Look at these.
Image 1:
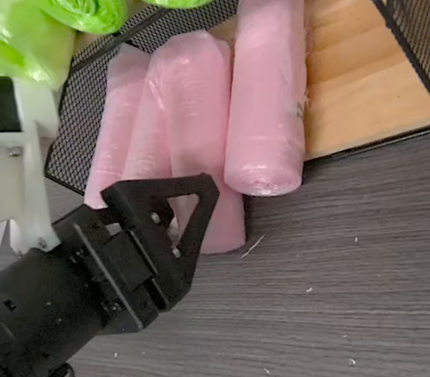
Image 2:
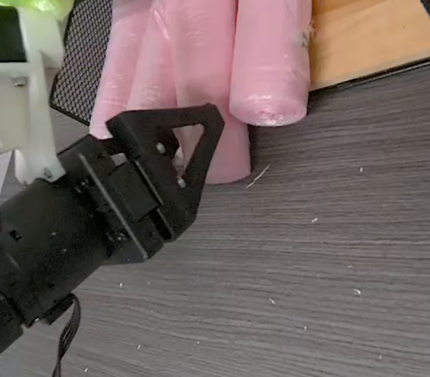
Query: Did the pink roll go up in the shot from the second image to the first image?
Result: no
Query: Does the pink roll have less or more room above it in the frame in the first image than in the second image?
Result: more
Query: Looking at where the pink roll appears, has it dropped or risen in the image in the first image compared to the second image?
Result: dropped
